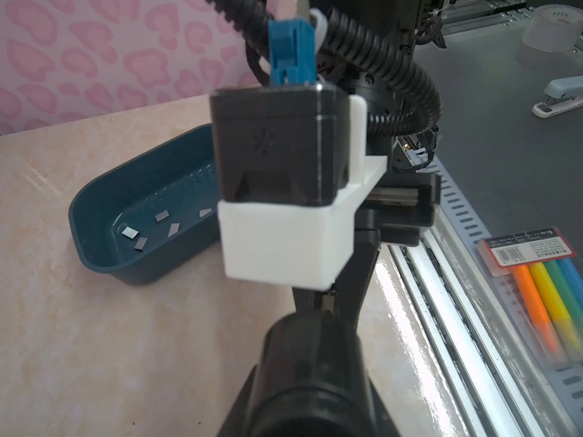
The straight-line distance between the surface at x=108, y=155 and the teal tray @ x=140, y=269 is 31cm.
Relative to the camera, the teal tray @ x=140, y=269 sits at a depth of 34cm.
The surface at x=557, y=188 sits 38cm from the camera.
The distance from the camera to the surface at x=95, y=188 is 41cm.
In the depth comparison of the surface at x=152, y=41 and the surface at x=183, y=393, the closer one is the surface at x=183, y=393.
